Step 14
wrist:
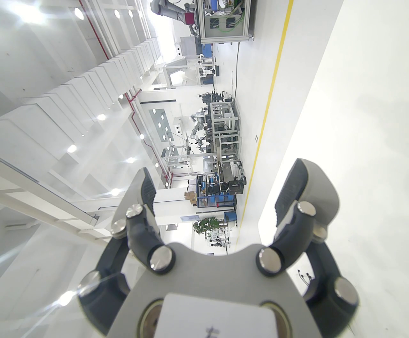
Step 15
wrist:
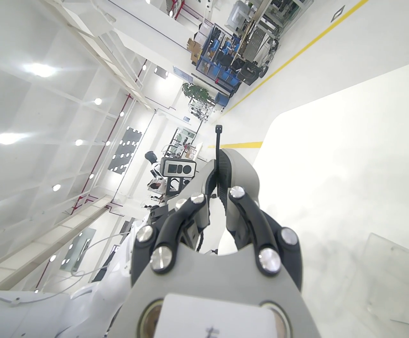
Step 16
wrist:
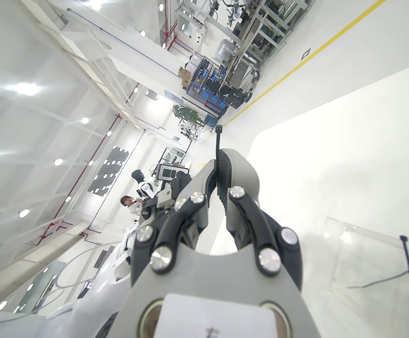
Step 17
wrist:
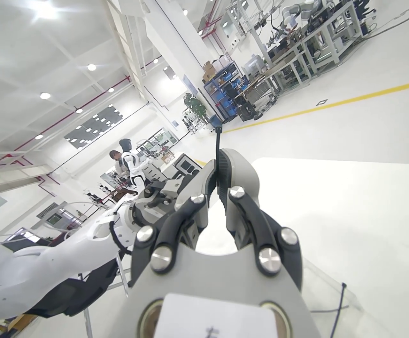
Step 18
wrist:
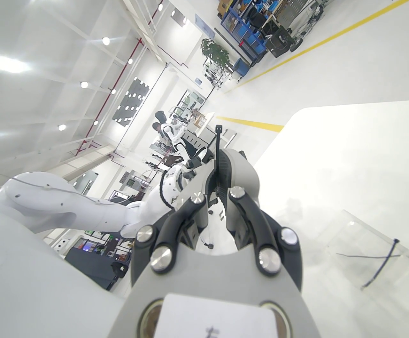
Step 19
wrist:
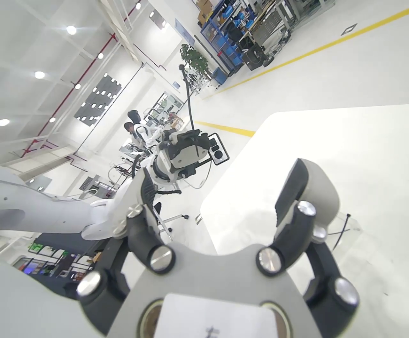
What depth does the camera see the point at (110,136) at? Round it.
approximately 20 feet
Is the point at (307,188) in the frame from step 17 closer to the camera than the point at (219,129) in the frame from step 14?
yes
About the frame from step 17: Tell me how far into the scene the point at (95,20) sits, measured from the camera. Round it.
approximately 13 feet
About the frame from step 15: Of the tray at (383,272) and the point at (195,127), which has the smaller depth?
the tray at (383,272)
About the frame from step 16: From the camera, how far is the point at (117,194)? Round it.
approximately 20 feet
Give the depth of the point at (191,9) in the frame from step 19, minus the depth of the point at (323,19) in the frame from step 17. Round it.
4 feet
